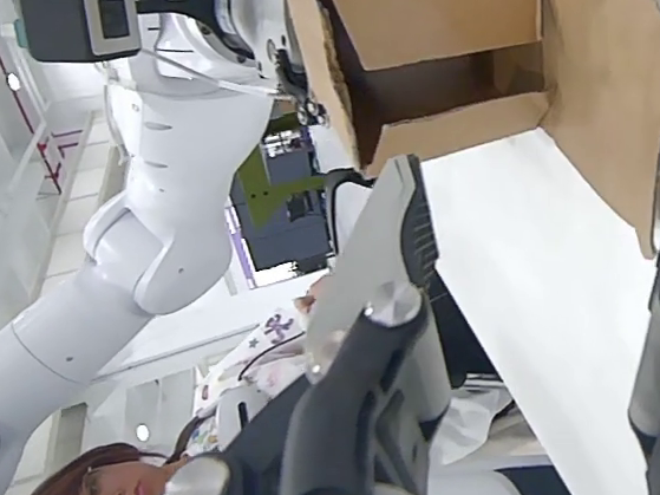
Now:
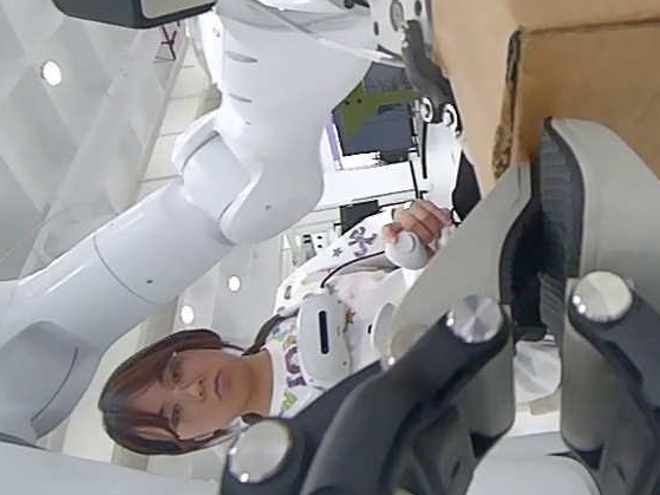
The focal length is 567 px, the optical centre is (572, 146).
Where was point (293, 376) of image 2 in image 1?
hidden
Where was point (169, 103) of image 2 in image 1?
[55, 240]
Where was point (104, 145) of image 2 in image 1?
out of view
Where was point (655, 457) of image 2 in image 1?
on the gripper
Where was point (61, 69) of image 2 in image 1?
out of view
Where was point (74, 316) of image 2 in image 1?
out of view
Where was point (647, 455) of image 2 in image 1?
on the gripper
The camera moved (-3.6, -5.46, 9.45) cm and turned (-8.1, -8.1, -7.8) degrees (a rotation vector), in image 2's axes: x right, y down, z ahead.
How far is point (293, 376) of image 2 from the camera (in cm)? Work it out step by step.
In image 1: hidden, so can't triangulate
Depth ≈ 93.5 cm
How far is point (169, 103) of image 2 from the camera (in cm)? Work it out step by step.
In image 1: (55, 240)
Lens distortion: too large to triangulate
Depth ≈ 586.2 cm
